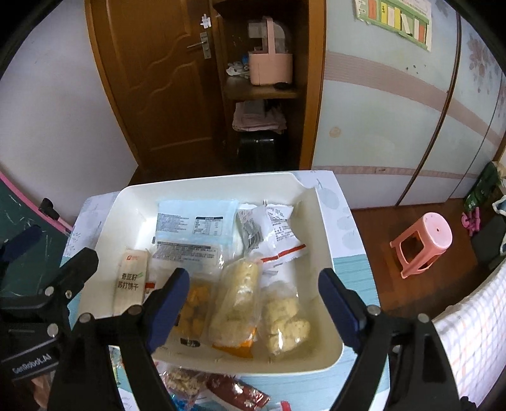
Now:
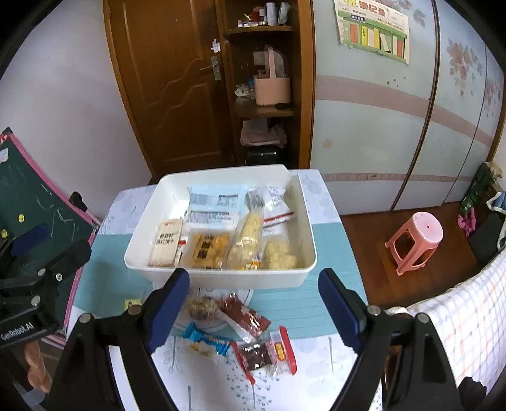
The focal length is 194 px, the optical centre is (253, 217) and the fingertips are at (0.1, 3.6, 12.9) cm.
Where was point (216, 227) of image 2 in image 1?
[193, 269]
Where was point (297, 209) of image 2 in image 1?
[312, 243]
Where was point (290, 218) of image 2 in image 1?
[299, 255]
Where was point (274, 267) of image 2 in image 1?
[277, 346]
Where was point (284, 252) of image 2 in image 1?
[292, 315]
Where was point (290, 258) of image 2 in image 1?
[300, 326]
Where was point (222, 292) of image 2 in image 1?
[204, 371]
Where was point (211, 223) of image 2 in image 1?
[185, 262]
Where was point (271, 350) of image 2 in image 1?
out of view
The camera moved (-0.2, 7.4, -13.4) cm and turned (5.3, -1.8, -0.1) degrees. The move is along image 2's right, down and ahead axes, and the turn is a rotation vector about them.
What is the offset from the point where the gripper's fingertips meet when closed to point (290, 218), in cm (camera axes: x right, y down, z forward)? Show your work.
Same point in image 1: (299, 255)
Lens distortion: small
Without the rotation = (299, 255) rotated by (-5.3, 1.8, 0.1) degrees = (307, 275)
Disparity in y = 275 − 218 = 57 px
Pixels from centre = 275 − 217 = 58 px
Depth = (focal length × move down − pixels from centre × move ahead) / disparity = (194 × 7.4 − 58 × (-13.4)) / 57 = (1435.6 − (-777.2)) / 57 = 2212.8 / 57 = 38.8 cm
Right of the camera = (x − centre x) × depth / focal length = (290 − 253) × 38.8 / 194 = 7.4 cm
Down from the camera = (y − centre y) × depth / focal length = (218 − 217) × 38.8 / 194 = 0.2 cm
From the fingertips = (right, down, depth) − fingertips = (7.4, 0.2, 38.8) − (0.1, 3.6, 12.9) = (7.3, -3.4, 25.9) cm
Between the fingers? no
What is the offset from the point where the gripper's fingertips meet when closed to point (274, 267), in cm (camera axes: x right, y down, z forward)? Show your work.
Same point in image 1: (277, 346)
Lens distortion: too large to triangulate
Depth by eye ≈ 29.3 cm
Right of the camera ≈ 3.3 cm
Down from the camera ≈ 7.8 cm
From the fingertips = (right, down, depth) − fingertips = (3.3, 7.8, 29.3) − (0.1, 3.6, 12.9) = (3.2, 4.2, 16.4) cm
Between the fingers? no
